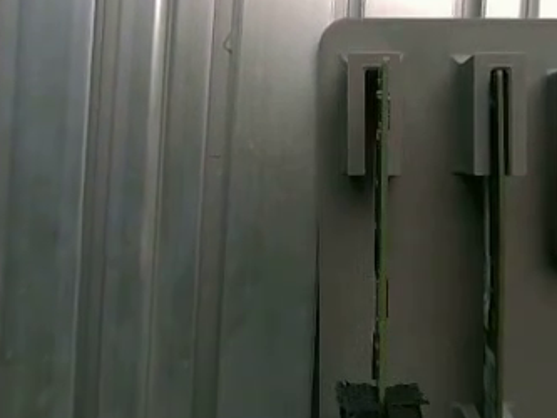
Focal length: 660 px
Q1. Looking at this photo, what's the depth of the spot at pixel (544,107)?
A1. 20.0 cm

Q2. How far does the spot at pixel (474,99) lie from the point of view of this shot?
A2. 18.3 cm

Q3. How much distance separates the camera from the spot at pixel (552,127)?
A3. 19.7 cm

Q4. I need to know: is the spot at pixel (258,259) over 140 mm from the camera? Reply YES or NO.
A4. YES

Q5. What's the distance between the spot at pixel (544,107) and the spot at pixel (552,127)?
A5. 0.7 cm

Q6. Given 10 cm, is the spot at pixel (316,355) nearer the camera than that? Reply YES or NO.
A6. NO

